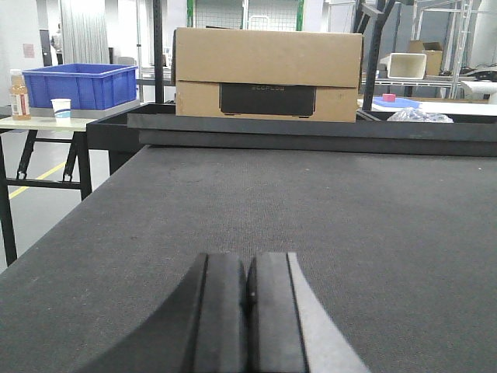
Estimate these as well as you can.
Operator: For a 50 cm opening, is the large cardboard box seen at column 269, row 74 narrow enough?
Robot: yes
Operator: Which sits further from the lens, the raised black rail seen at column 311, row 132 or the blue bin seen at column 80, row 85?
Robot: blue bin
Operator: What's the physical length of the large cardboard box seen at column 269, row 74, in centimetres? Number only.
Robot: 44.9
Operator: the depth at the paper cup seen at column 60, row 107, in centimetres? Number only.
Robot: 137.2
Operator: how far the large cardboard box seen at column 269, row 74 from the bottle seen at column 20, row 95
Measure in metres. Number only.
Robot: 0.993
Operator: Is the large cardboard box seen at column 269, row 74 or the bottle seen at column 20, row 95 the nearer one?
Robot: large cardboard box
